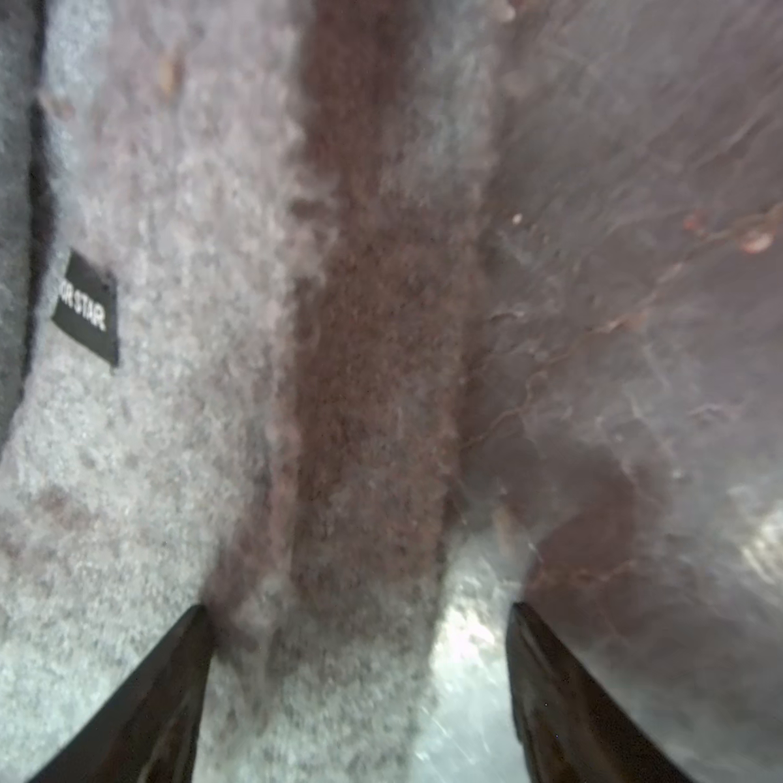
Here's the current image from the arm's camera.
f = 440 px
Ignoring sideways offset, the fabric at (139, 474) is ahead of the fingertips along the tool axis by 1.2 cm.
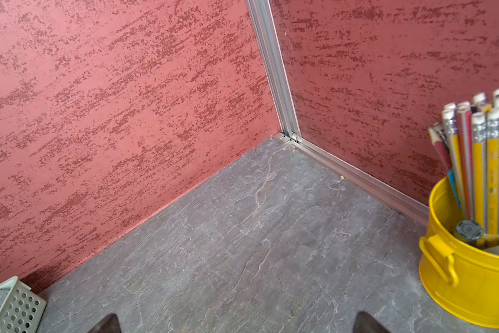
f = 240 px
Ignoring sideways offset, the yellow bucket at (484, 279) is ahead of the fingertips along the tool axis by 7.9 cm.
